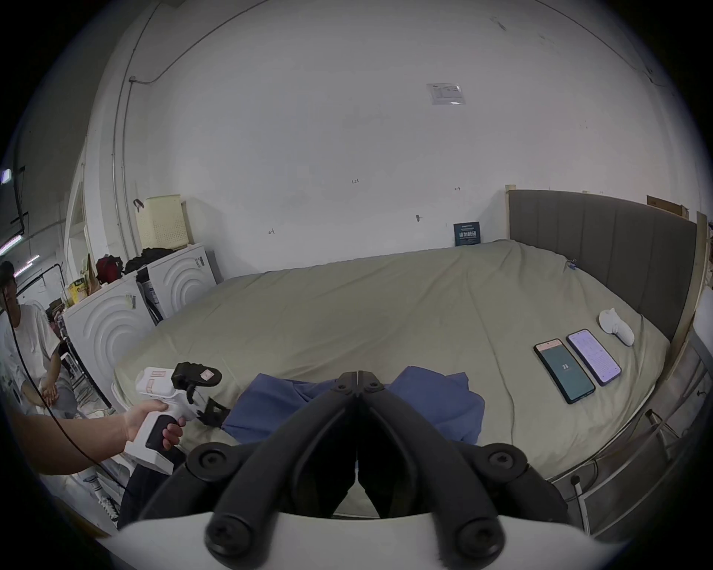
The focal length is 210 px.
Q1. What's the depth of point (494, 384) in this frame? (Unit: centimetres)
A1. About 29.7 cm.

Q2. How far from the camera would you say point (385, 361) is? (Unit: centimetres)
A2. About 41.8 cm.

Q3. How far away does point (287, 234) sit from the point where this was shot? (Unit: centimetres)
A3. About 136.8 cm.

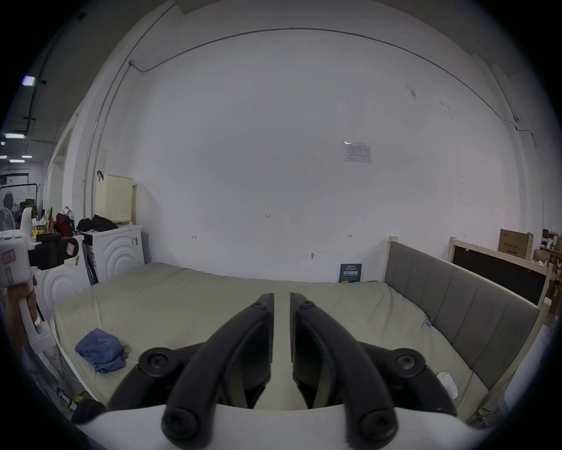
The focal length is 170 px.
Q4. What's the depth of point (409, 218) in this frame? (Unit: centimetres)
A4. About 109.3 cm.

Q5. How far from the camera would you say point (140, 276) is? (Unit: centimetres)
A5. About 91.7 cm.

Q6. How far away does point (301, 194) sit from the point where this was shot? (Unit: centimetres)
A6. About 117.7 cm.

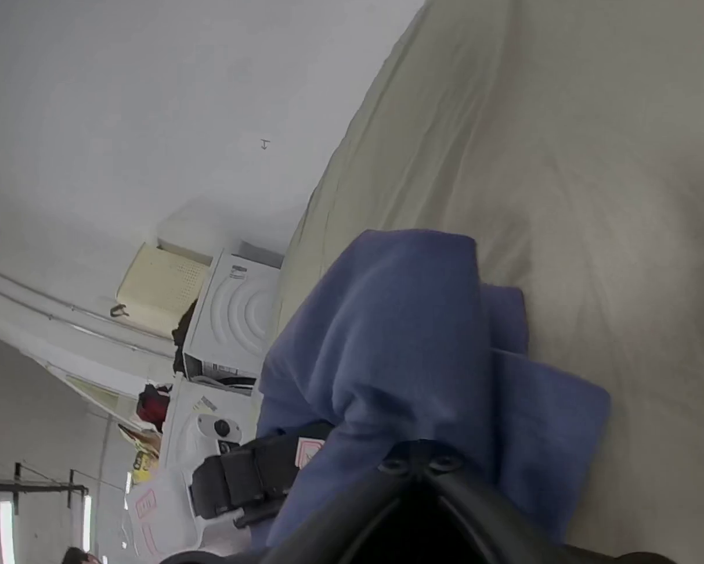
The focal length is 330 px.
Q7. What's the depth of point (238, 321) in this frame? (Unit: centimetres)
A7. About 143.0 cm.

Q8. How far from the camera would you say point (656, 222) is? (Unit: centimetres)
A8. About 6.3 cm.

Q9. How far away does point (281, 49) sit from the point where this was shot? (Unit: centimetres)
A9. About 90.7 cm.

